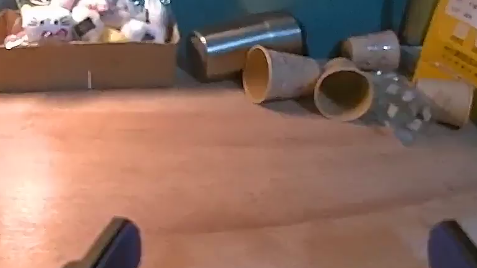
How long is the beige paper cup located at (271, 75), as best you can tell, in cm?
9.7 centimetres
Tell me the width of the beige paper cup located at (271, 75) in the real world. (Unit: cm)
6.0 centimetres
